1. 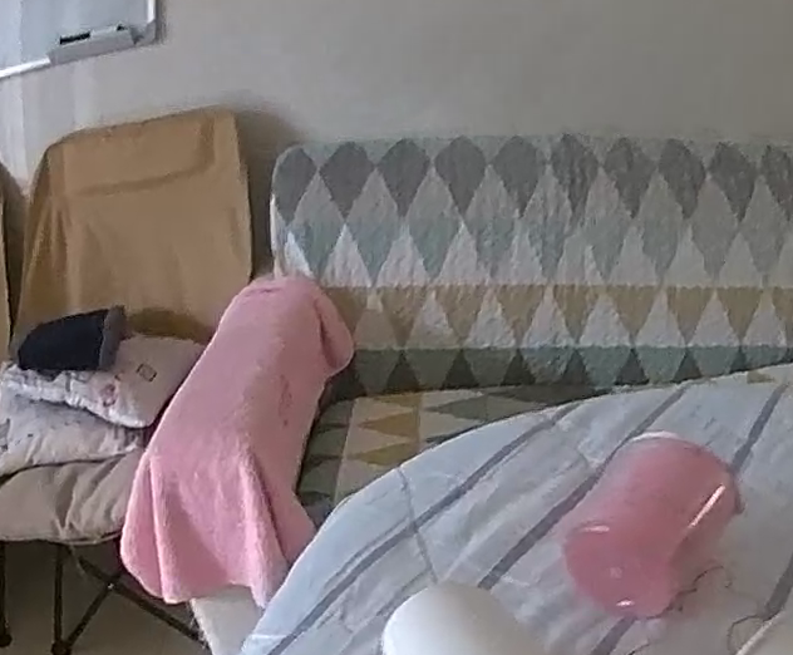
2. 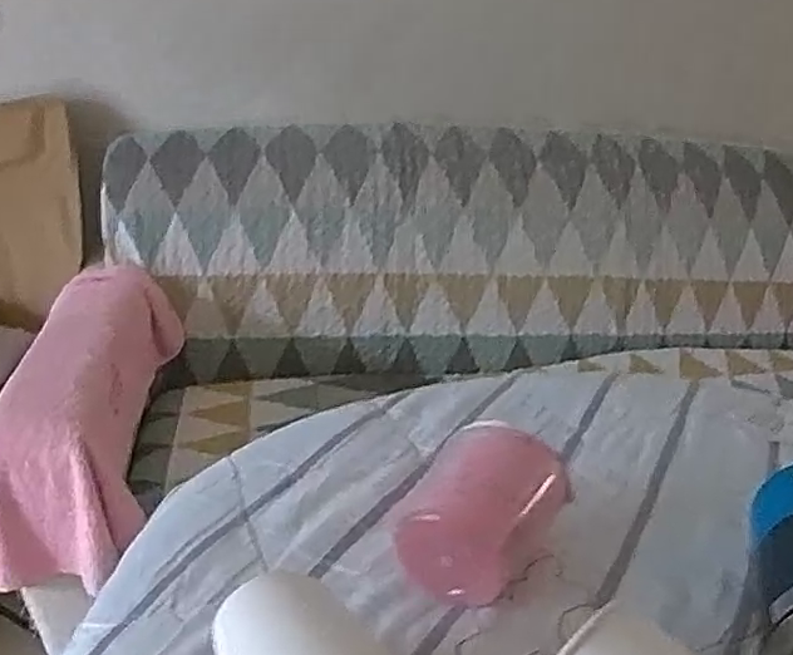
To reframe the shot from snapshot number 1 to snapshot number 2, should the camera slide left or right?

Right

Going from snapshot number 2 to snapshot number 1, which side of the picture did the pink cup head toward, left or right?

Right

